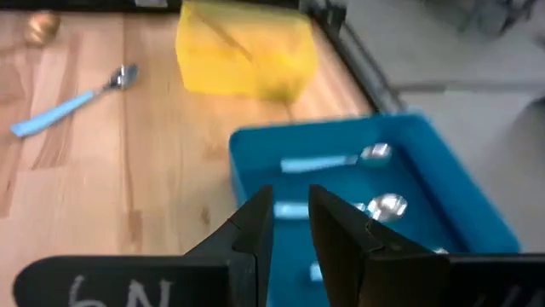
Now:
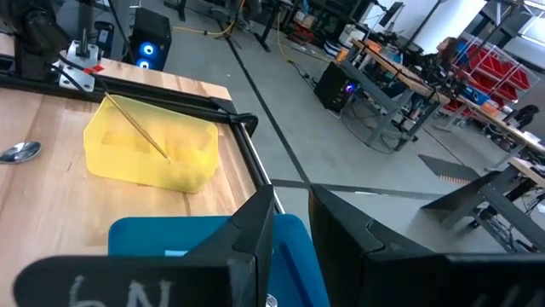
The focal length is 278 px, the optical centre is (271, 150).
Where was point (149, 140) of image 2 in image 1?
[237, 47]
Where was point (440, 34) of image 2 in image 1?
out of view
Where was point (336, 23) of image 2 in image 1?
out of view
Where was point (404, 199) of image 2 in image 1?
[510, 92]
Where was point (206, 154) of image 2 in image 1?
[299, 56]
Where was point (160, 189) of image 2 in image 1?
[260, 101]
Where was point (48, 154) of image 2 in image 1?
[147, 77]
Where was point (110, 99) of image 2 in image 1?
[188, 6]
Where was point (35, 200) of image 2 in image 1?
[150, 122]
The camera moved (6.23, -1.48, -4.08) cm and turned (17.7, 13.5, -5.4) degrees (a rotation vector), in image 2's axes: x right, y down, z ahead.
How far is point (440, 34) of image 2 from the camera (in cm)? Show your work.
Match in image 1: out of view, so can't triangulate
Estimated depth ≈ 362.0 cm
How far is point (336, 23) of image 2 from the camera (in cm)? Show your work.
Match in image 1: out of view, so can't triangulate
Estimated depth ≈ 534.6 cm
